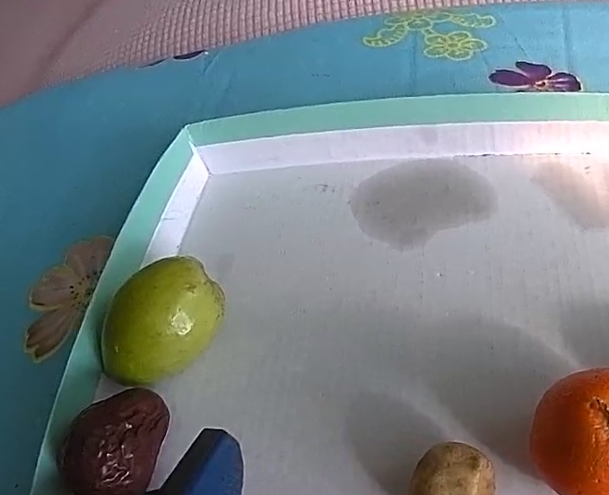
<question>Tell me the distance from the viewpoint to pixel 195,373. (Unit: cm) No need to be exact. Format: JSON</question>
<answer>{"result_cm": 20}</answer>
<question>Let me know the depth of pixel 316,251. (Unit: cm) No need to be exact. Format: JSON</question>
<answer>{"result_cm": 22}</answer>
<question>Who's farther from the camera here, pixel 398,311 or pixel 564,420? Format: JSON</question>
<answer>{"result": "pixel 398,311"}</answer>
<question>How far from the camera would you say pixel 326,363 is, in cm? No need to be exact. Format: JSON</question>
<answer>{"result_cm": 19}</answer>
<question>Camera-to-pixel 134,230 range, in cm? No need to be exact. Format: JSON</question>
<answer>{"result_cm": 23}</answer>
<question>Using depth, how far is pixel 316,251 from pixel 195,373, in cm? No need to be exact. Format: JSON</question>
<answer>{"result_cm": 7}</answer>
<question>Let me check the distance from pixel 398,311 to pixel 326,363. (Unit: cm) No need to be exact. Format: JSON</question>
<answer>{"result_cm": 3}</answer>
